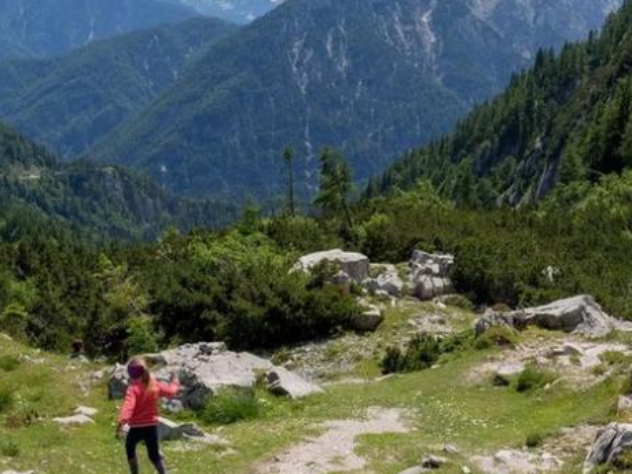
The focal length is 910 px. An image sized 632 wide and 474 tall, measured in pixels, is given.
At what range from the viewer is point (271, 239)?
55.3 metres

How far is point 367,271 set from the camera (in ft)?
156

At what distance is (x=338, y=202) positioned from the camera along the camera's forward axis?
79.1m

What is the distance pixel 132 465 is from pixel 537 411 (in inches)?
492

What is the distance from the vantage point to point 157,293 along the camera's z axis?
1737 inches

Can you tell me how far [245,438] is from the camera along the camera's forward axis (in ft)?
81.6

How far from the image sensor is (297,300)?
4113 centimetres

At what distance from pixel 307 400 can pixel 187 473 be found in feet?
31.7

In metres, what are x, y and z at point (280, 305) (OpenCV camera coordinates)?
(-1.60, 3.10, 40.98)

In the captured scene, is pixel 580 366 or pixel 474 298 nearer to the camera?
pixel 580 366

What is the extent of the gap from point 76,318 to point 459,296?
18905mm

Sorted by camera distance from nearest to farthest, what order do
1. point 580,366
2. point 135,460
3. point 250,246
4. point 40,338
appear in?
point 135,460 < point 580,366 < point 40,338 < point 250,246

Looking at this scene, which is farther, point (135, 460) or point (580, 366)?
point (580, 366)

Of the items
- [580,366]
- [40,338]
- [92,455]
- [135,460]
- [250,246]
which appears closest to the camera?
[135,460]

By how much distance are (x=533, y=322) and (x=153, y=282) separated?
19.1m

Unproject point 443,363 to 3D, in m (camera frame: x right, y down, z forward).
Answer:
(4.77, 4.76, 34.41)

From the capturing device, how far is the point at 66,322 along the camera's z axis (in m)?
42.8

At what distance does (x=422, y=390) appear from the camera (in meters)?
30.6

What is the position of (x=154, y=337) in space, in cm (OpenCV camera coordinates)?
(-736, 457, 4108)

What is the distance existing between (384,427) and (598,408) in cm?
590

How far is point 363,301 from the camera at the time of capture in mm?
43634

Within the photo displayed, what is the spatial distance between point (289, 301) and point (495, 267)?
11.4m

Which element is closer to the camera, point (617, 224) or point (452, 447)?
point (452, 447)
